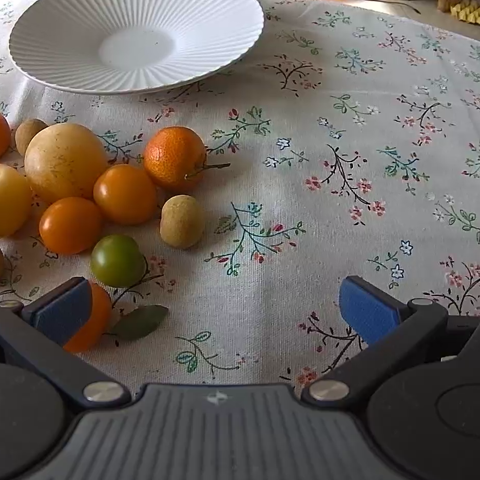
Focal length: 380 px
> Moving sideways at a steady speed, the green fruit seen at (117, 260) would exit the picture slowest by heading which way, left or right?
right
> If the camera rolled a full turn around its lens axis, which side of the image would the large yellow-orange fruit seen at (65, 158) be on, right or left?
left
